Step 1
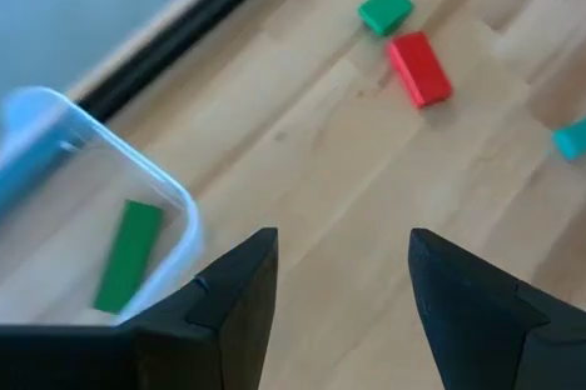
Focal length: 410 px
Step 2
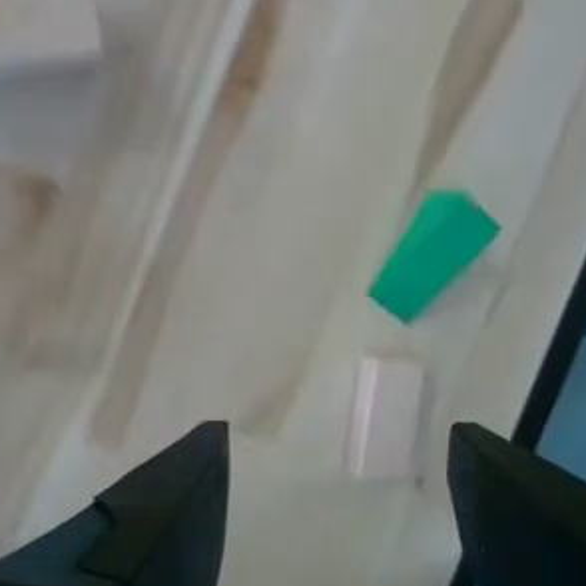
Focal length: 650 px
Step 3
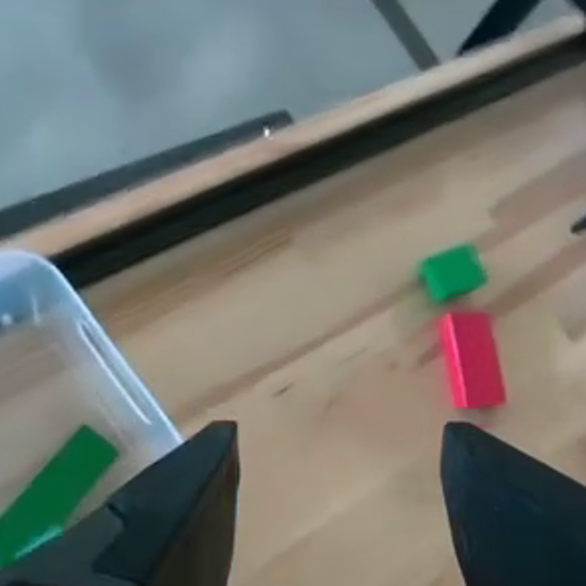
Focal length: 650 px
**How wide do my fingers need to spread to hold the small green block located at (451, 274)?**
1.7 inches

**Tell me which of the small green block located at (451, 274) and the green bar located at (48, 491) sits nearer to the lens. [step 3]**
the green bar

